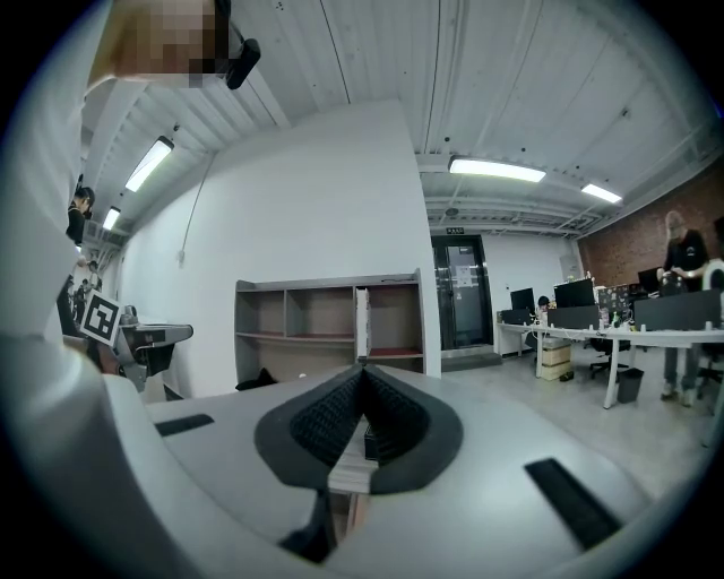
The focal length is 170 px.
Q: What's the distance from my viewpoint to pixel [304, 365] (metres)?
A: ~0.747 metres
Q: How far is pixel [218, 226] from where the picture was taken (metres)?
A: ~0.989 metres
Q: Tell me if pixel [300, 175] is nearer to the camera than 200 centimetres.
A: yes
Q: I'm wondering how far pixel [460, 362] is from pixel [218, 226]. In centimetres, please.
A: ~391.5 centimetres
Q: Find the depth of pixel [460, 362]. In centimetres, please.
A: ~282.0 centimetres
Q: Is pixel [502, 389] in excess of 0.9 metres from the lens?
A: yes
